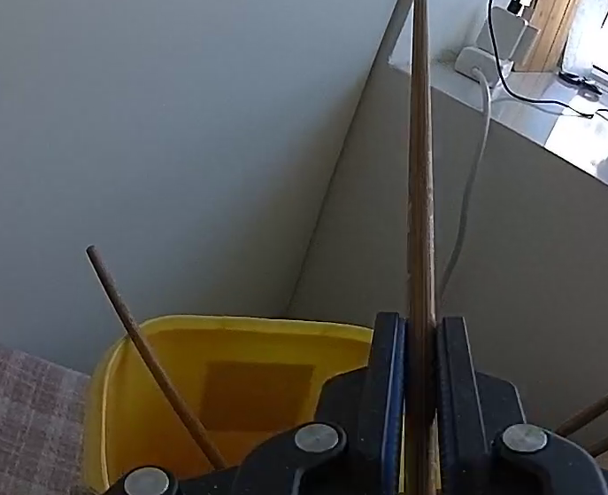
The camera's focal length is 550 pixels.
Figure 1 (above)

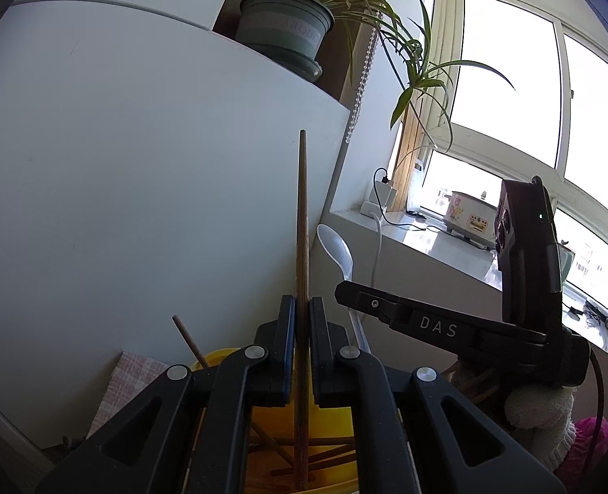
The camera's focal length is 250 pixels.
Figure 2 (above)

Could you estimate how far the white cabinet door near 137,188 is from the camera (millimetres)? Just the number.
182
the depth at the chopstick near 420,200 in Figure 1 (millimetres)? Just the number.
131
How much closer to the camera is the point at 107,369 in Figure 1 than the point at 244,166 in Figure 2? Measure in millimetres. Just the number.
96
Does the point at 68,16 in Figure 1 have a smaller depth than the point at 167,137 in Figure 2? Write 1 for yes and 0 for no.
0
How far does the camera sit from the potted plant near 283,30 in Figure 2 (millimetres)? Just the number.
233
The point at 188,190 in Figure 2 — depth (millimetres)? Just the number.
230
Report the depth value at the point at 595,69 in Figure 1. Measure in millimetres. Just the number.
1010
